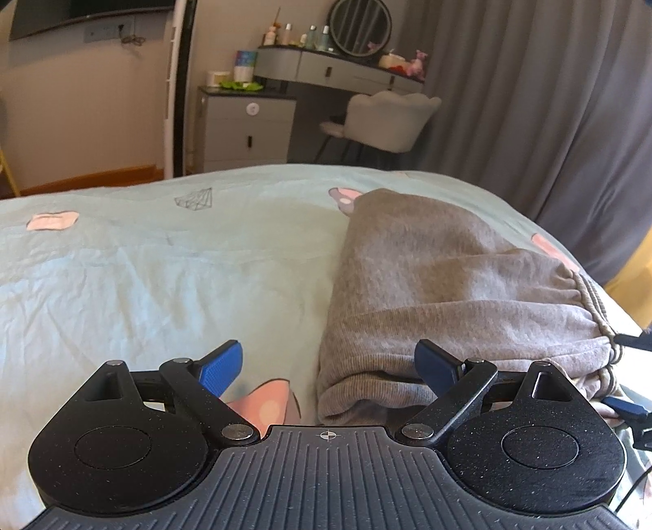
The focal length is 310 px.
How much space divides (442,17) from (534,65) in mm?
682

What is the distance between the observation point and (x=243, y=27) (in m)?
1.202

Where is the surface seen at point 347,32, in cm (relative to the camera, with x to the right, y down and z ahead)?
(12.6, -137.6, 143.7)

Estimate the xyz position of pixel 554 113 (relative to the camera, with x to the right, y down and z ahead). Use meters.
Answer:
(0.989, -0.663, 0.938)

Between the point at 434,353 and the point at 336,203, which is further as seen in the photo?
the point at 336,203

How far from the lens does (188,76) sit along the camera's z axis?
1.112 meters

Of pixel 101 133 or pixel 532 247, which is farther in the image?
pixel 101 133

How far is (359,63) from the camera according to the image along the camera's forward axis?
128.9 centimetres

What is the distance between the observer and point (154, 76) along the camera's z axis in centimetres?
120.7

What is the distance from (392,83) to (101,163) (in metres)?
1.678

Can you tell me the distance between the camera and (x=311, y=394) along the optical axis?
185mm

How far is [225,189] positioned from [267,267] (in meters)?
0.189

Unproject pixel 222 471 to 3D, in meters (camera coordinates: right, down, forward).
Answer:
(-0.020, 0.040, 0.047)

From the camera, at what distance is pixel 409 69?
1.552 meters

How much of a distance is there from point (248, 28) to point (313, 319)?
5.443ft

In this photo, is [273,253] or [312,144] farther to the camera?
[312,144]

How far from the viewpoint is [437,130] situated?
1.525 meters

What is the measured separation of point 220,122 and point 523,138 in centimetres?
135.5

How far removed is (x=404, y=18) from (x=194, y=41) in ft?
4.409

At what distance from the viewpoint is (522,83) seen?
1.033 m

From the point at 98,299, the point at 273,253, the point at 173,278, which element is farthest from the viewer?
the point at 273,253

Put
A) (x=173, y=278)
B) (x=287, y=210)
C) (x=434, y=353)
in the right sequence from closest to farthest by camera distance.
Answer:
(x=434, y=353), (x=173, y=278), (x=287, y=210)

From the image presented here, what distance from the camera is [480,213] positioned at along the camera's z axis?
55.3 centimetres
